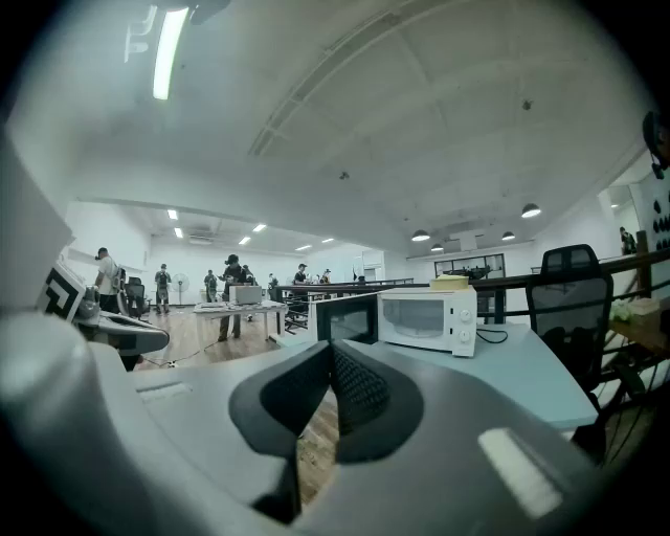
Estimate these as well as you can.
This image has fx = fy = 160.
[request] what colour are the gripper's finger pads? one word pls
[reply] Black
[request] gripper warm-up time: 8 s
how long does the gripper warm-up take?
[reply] 8 s
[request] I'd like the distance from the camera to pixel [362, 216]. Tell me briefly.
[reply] It's about 4.1 m away.
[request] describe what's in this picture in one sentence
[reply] A wide fisheye view from a gripper in a large white room, with a white microwave on a table, a black mesh office chair to the right, and several people standing around work tables in the background.
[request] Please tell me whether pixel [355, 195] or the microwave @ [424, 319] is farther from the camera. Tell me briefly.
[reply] Pixel [355, 195] is further away.
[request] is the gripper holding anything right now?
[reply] No, there's nothing between the gripper's fingers.
